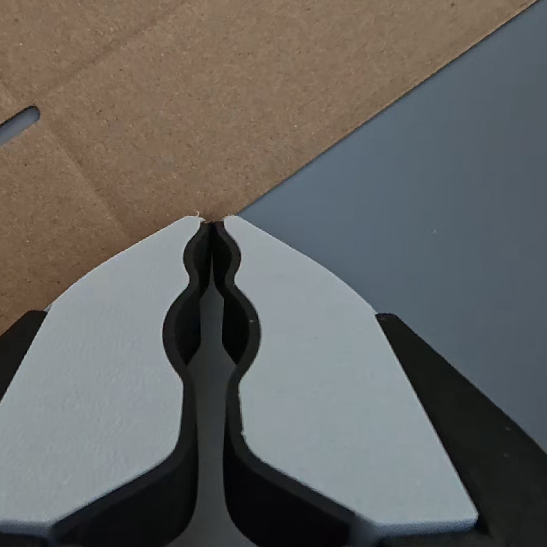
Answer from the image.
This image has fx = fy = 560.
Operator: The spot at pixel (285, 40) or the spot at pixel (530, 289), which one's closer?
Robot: the spot at pixel (285, 40)
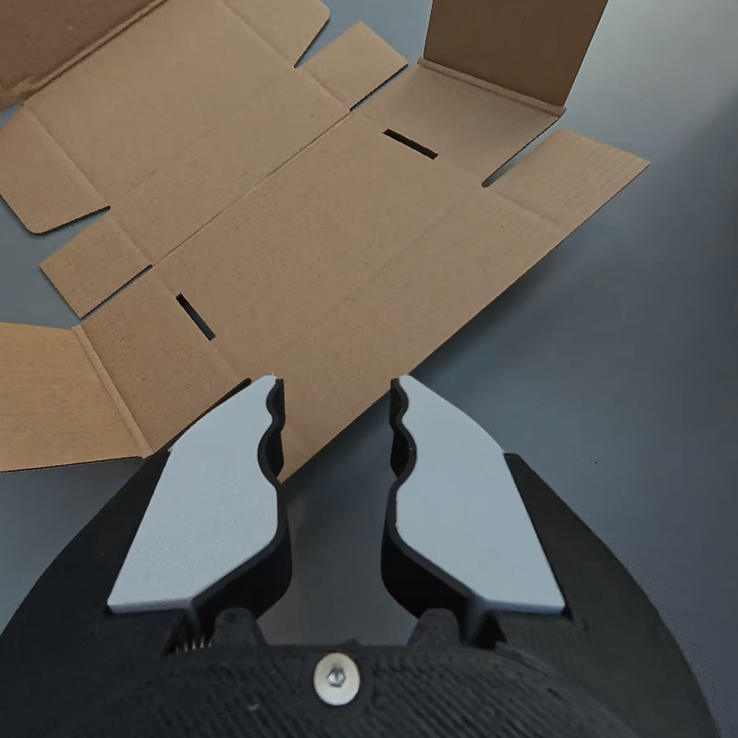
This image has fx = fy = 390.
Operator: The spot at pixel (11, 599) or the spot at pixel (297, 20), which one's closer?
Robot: the spot at pixel (11, 599)
